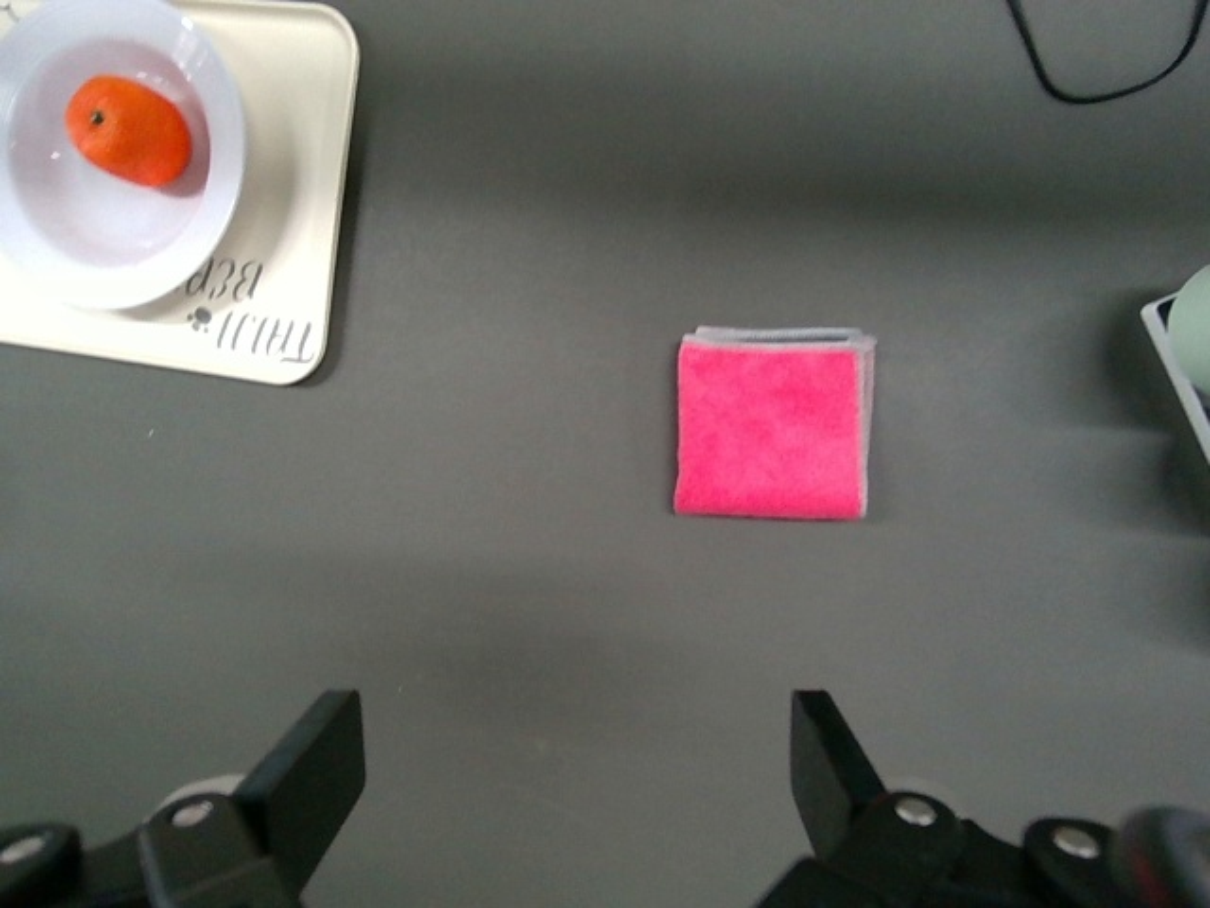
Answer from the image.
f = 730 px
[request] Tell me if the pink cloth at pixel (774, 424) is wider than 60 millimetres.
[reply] Yep.
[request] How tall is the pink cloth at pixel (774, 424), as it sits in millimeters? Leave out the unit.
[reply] 19
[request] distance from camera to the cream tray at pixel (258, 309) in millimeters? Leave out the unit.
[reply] 535
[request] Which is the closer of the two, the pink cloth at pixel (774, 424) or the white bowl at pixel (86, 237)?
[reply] pink cloth
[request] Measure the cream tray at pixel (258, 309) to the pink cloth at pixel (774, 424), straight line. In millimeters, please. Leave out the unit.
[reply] 380
